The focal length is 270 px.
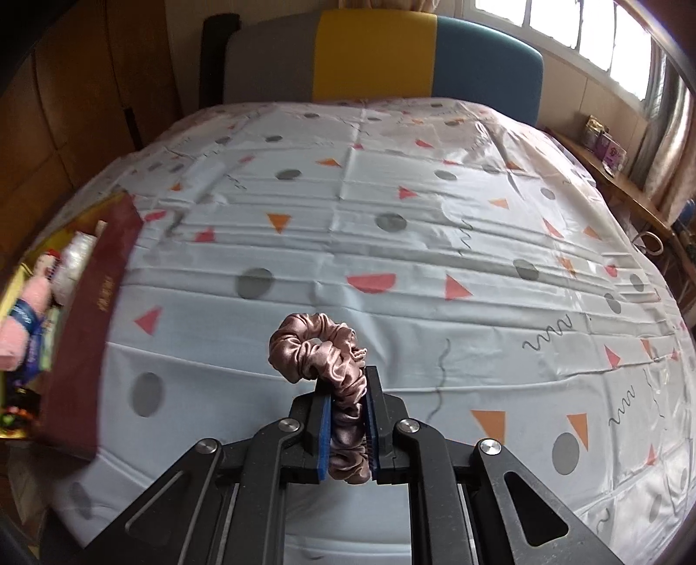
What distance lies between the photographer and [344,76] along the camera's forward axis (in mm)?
623

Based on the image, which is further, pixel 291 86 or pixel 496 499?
pixel 291 86

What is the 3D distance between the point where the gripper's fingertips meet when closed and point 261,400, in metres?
0.056

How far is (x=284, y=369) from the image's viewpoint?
4.07 inches

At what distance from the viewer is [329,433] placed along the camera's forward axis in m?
0.088

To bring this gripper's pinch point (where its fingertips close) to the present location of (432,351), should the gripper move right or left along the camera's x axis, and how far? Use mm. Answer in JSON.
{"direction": "right", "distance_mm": 56}

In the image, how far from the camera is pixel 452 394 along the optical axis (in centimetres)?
15.0

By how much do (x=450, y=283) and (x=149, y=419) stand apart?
241 millimetres

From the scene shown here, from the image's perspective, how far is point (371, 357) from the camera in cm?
16.4

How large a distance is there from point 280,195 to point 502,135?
42.4cm

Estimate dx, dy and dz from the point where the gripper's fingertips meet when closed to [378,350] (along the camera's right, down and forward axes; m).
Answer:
(0.020, -0.007, 0.038)

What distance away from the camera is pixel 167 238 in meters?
0.226

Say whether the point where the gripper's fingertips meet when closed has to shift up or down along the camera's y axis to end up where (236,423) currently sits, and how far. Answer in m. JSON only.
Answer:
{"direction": "down", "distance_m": 0.033}

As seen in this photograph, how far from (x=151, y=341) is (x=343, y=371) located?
155 mm

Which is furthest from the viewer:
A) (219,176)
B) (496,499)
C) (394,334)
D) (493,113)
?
(493,113)

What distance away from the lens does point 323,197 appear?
264 mm

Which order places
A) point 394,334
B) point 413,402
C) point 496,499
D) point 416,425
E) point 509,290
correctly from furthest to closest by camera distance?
point 509,290 → point 394,334 → point 413,402 → point 416,425 → point 496,499

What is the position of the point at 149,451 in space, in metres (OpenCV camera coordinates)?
(-0.122, 0.092, 0.113)

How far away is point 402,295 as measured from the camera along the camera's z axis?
0.194 m

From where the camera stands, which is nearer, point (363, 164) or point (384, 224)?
point (384, 224)

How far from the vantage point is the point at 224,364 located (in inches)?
6.11

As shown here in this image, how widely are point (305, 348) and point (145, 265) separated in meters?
0.211

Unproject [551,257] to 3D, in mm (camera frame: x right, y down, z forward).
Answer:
(226, -50, 226)

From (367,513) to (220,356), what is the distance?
0.130m

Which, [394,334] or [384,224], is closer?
[394,334]

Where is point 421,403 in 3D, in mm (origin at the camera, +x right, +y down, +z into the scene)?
(45, 59, 147)

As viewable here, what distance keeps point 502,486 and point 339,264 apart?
185mm
